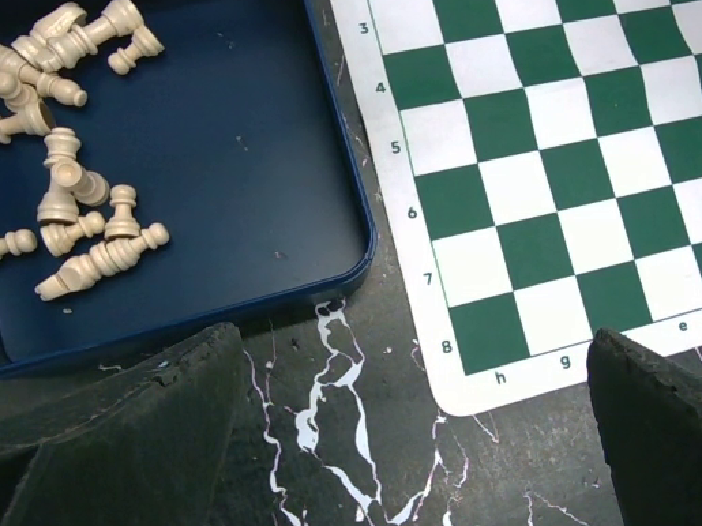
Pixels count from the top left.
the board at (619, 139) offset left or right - Right 0.12 m
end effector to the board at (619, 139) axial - 0.20 m
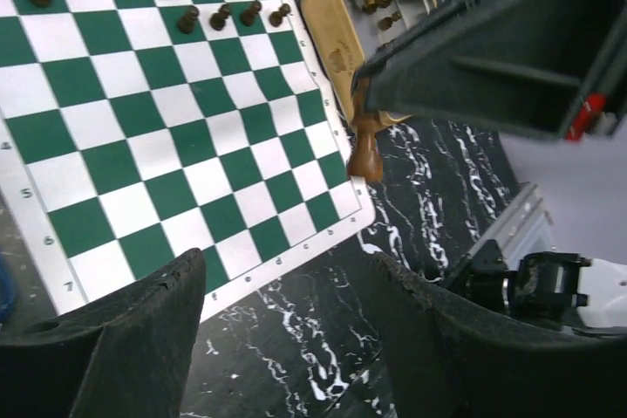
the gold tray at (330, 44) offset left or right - Right 0.05 m
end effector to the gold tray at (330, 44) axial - 0.34 m
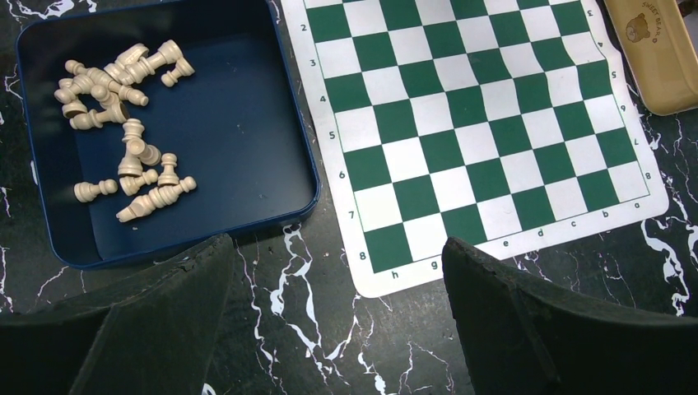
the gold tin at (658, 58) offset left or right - Right 0.32 m
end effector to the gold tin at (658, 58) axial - 0.25 m
